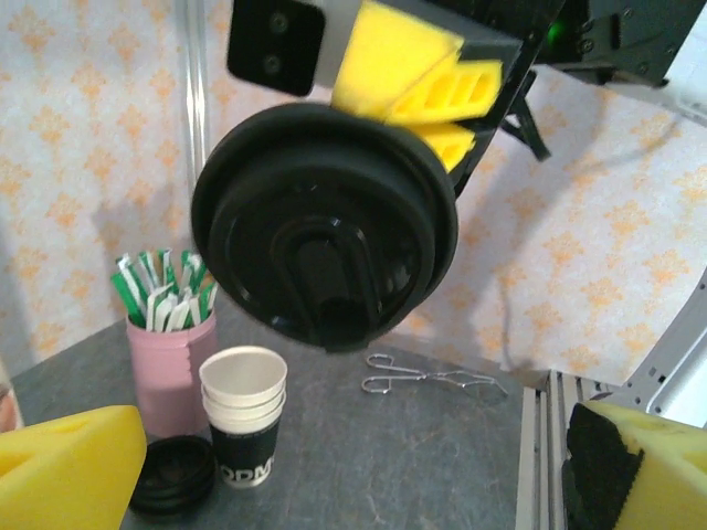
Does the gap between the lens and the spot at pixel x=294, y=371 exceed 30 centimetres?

yep

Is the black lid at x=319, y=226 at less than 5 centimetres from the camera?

nope

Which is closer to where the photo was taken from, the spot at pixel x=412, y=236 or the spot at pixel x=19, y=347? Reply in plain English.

Of the spot at pixel x=412, y=236 and the spot at pixel x=19, y=347, nearest the camera position is the spot at pixel x=412, y=236.

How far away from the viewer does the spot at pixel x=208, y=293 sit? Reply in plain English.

The z-distance from the camera to the spot at pixel x=208, y=293 is 50.6 centimetres.

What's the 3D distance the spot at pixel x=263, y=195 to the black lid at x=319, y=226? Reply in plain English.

The estimated distance from the black lid at x=319, y=226 to the spot at pixel x=263, y=195 is 1.8 centimetres.

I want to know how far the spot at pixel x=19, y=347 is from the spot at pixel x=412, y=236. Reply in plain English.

The Euclidean distance from the spot at pixel x=19, y=347 to the spot at pixel x=412, y=236 measures 72.9 centimetres.

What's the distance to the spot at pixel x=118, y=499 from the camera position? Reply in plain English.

From the viewpoint of this photo, the spot at pixel x=118, y=499 is 8.7 centimetres away.

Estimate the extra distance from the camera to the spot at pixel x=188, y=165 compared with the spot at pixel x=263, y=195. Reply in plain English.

The depth of the spot at pixel x=188, y=165 exceeds that of the spot at pixel x=263, y=195 by 75.1 centimetres.

